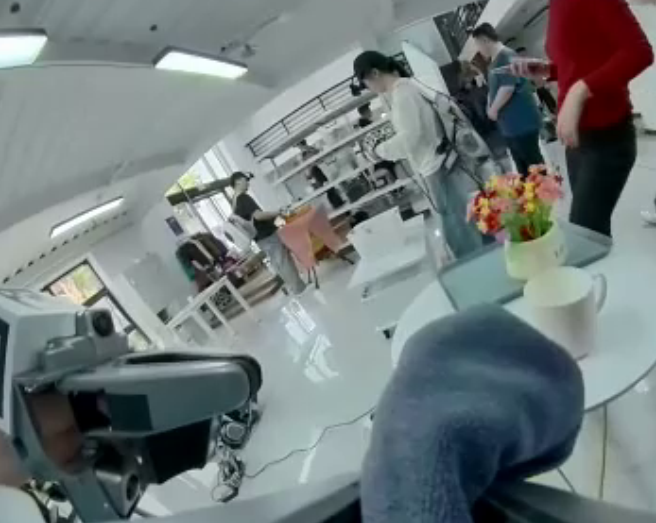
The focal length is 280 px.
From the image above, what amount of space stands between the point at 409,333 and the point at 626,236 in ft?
6.270

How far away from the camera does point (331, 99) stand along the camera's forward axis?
449.8cm

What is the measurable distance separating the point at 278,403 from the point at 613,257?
6.385 feet

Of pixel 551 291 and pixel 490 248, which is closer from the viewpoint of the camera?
pixel 551 291

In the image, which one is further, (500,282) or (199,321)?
(199,321)

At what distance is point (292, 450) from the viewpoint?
1.332m

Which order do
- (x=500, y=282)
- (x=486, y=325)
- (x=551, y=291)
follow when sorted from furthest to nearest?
(x=500, y=282), (x=551, y=291), (x=486, y=325)

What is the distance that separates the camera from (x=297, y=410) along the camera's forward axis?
5.302 ft

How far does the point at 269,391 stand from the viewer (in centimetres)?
200.9

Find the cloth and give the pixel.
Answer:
[454, 457]

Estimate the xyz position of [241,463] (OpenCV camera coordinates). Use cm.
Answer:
(-56.5, 110.1, 140.4)

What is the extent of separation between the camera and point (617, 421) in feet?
1.612

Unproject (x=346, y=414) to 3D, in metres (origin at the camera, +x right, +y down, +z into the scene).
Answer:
(0.068, 0.786, 1.352)

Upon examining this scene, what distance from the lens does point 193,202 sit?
556.9 cm

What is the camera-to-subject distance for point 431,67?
409.9cm

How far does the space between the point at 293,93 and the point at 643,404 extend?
550.0cm

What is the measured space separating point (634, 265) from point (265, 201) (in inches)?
192.13

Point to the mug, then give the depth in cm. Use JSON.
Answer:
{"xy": [564, 308], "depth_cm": 22.7}

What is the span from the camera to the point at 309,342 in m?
2.350
